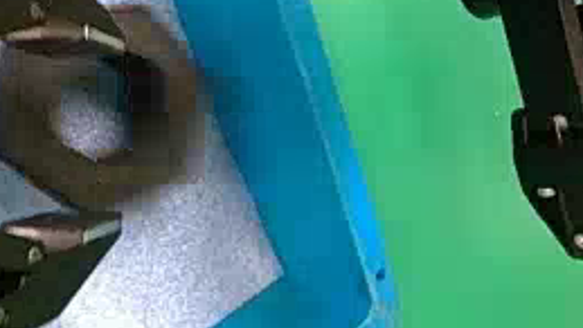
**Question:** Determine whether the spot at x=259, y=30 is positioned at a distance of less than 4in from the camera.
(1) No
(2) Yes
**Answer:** (1)

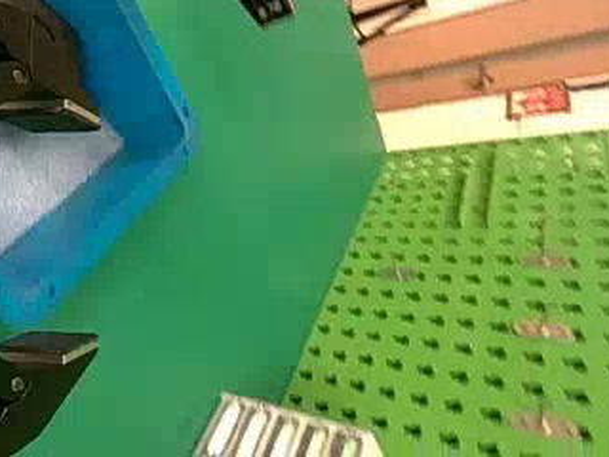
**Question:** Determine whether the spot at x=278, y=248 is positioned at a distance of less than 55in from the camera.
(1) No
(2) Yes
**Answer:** (2)

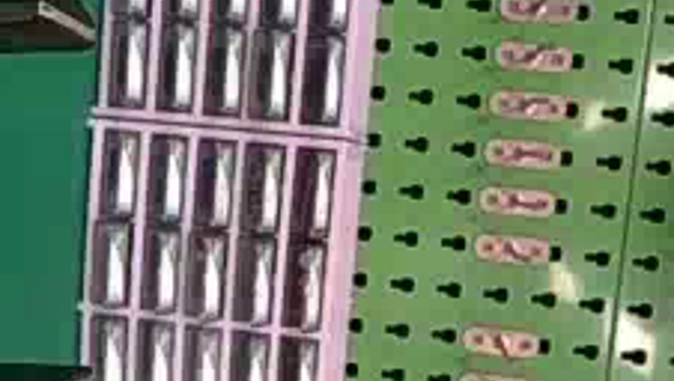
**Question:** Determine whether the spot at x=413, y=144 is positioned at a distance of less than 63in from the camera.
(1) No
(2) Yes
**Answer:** (2)

